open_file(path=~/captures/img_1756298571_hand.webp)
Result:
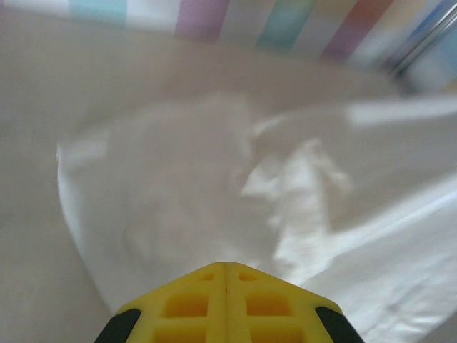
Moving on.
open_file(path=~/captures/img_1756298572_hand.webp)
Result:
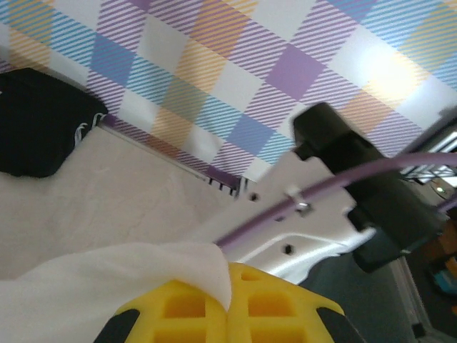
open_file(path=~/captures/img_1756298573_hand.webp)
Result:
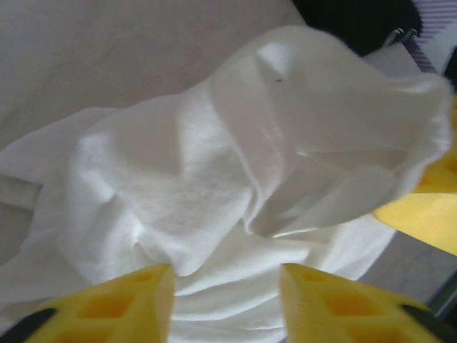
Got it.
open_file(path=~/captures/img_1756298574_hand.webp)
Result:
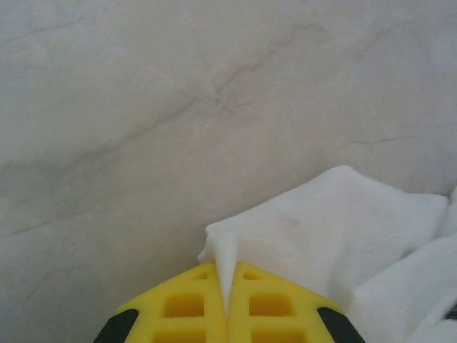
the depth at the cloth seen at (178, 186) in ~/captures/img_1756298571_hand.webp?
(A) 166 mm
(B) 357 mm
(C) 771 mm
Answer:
B
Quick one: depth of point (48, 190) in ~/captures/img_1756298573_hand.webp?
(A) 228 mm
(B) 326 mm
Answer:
A
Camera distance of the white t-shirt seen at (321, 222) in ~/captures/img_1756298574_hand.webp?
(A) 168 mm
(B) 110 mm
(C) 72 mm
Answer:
B
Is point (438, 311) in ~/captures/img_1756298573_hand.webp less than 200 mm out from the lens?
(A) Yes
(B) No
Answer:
B
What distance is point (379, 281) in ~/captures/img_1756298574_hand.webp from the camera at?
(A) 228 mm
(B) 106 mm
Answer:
B
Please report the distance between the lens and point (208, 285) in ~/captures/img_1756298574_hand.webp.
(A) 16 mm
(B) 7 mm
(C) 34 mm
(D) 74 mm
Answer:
D
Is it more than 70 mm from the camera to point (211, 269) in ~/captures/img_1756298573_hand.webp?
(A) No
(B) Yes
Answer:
B
